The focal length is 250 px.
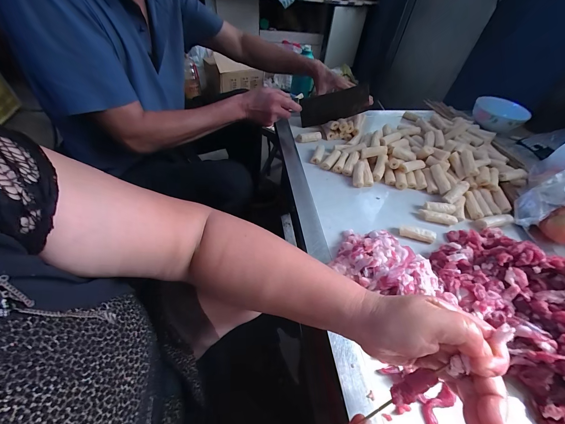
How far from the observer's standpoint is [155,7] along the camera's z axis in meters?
0.54

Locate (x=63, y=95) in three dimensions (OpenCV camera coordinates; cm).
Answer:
(-37.8, -20.1, 42.9)

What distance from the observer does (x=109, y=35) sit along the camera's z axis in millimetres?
441

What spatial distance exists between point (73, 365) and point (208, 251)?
0.450ft

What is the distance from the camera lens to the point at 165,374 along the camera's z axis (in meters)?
0.35

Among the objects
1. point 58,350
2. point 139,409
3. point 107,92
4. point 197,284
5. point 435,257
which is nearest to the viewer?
point 58,350

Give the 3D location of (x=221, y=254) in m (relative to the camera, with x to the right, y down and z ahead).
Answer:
(-0.067, 0.046, 0.271)

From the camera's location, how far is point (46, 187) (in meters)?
0.18

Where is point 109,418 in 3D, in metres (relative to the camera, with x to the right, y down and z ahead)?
(-0.145, 0.174, 0.209)

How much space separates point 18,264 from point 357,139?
0.60 metres

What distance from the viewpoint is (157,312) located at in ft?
1.13

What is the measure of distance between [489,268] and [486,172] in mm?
265

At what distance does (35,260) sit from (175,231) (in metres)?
0.10

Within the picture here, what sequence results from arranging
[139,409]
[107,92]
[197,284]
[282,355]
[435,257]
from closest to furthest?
[139,409]
[197,284]
[435,257]
[107,92]
[282,355]

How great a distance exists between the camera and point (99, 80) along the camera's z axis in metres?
0.44

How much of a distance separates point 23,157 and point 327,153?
1.715 ft

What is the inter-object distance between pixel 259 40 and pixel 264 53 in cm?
4.7

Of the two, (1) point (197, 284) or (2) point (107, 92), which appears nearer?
(1) point (197, 284)

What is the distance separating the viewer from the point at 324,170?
21.88 inches

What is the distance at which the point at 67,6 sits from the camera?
387 mm

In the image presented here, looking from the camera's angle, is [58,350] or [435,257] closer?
[58,350]

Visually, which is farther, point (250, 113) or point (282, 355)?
point (282, 355)

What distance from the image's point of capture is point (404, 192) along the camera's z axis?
1.721 feet
